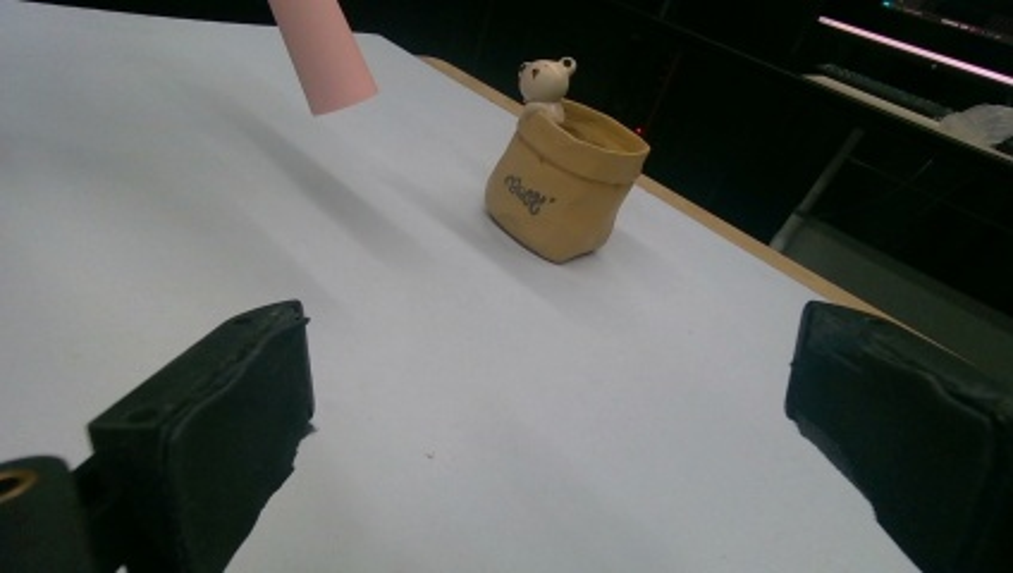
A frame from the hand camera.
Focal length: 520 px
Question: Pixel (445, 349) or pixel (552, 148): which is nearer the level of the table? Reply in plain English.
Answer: It's pixel (445, 349).

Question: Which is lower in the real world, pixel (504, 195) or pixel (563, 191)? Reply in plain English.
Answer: Pixel (504, 195) is lower.

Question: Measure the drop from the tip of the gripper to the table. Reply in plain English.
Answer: The drop is 9.3cm.

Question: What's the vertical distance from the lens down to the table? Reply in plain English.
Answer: It's 15.7cm up.

